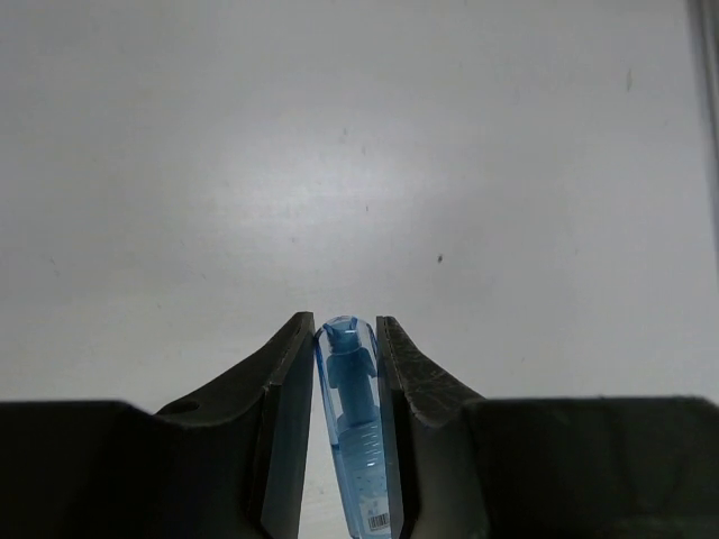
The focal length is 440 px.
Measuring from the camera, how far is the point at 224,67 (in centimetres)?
29.6

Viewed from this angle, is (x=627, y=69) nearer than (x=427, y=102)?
No

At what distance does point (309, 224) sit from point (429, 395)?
0.789ft

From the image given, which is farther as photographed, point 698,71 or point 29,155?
point 698,71

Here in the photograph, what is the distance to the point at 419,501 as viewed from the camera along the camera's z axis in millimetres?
63

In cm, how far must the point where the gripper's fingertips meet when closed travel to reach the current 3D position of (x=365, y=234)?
17.7

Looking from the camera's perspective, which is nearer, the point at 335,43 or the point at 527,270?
the point at 335,43

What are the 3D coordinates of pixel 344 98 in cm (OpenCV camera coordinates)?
(-1.3, -13.0, 32.1)

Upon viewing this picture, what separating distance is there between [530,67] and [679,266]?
9.17 inches

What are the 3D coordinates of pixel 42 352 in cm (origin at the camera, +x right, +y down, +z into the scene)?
(-18.8, 4.5, 25.5)

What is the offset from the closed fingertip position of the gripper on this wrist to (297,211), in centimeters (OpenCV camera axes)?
(-4.0, -6.1, 15.6)

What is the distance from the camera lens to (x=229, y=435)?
54 millimetres

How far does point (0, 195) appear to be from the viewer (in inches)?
9.98

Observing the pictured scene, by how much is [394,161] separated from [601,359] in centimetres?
24.7

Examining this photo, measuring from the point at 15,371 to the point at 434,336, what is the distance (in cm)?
26.7

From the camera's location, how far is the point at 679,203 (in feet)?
1.36

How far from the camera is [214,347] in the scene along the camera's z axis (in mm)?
284

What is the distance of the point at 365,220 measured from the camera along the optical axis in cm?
32.0

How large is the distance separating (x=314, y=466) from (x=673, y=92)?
1.546 ft

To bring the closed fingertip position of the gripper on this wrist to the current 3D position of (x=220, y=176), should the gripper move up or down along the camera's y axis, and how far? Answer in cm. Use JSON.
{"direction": "up", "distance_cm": 8.2}

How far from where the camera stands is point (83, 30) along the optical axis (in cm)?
27.2

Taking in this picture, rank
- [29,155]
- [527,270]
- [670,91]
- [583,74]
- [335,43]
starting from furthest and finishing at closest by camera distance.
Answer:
[670,91] > [583,74] > [527,270] > [335,43] > [29,155]

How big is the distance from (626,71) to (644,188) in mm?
110

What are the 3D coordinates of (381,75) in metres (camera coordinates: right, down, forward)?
(0.014, -0.151, 0.331)

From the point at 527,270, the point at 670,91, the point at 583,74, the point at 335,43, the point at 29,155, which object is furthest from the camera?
the point at 670,91

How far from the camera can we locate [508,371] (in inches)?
13.72

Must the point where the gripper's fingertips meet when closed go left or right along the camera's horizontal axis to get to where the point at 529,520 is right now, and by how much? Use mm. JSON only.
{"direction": "right", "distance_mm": 17}
